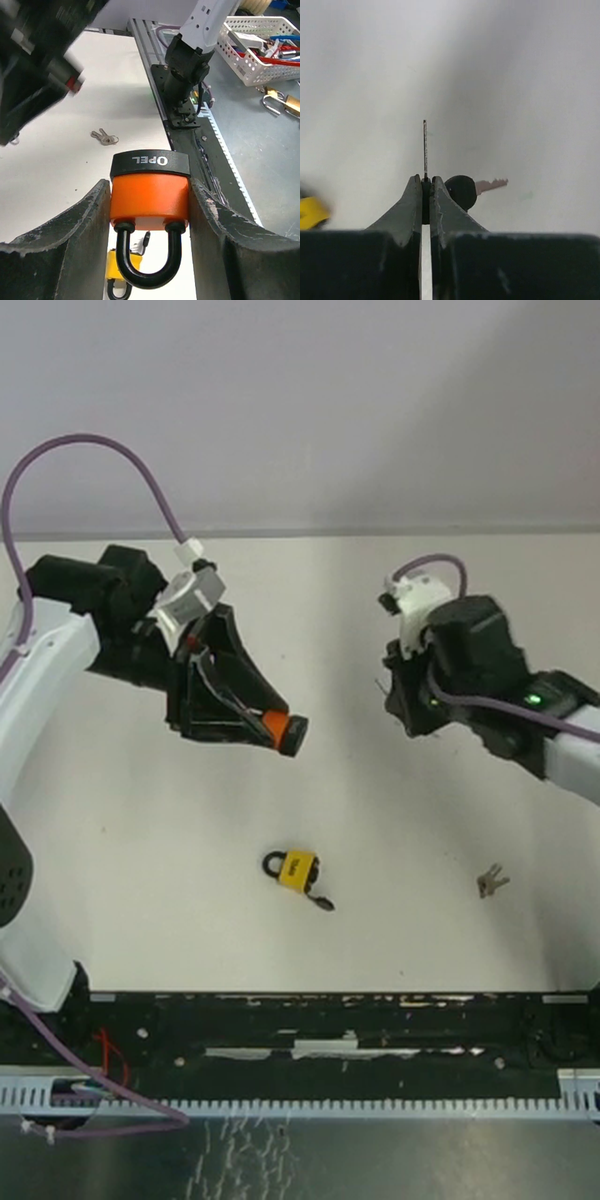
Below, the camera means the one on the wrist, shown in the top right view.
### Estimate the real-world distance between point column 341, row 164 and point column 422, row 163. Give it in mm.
101 mm

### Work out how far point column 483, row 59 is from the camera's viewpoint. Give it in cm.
32.3 cm

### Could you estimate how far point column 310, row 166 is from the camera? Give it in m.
0.324 m

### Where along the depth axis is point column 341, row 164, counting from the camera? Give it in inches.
12.7 in

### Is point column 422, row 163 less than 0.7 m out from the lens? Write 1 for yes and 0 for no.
1

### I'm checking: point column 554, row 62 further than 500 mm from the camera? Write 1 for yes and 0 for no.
0

